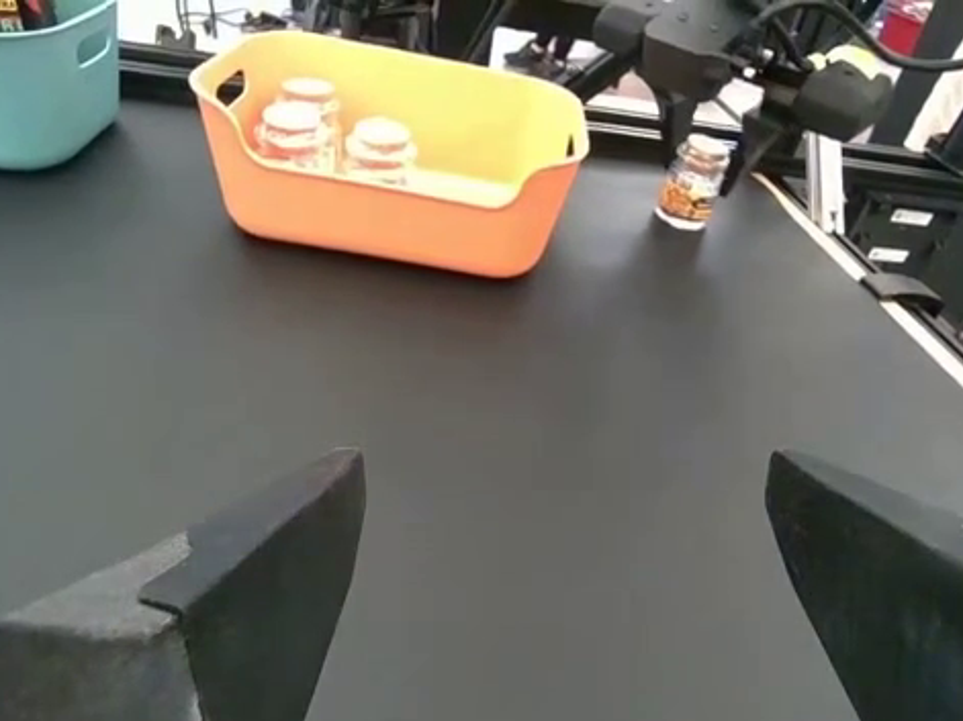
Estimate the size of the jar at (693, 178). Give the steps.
Real size ≈ 6.4 cm
Edge pixels: (677, 227), (707, 138)
Size in the image = √((707 - 677)² + (227 - 138)²) = 94 px
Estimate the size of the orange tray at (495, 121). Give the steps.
Real size ≈ 18.8 cm
Edge pixels: (204, 121), (570, 184)
Size in the image = √((570 - 204)² + (184 - 121)²) = 371 px
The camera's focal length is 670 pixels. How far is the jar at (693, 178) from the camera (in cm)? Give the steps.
Distance = focal length · real size / size in the image = 670 · 6.4 / 94 = 45.6 cm
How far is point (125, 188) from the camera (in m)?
0.392
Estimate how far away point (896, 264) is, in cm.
69.0
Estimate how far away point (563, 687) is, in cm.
20.8
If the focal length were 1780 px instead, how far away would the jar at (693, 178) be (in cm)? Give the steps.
Distance = focal length · real size / size in the image = 1780 · 6.4 / 94 = 121.2 cm
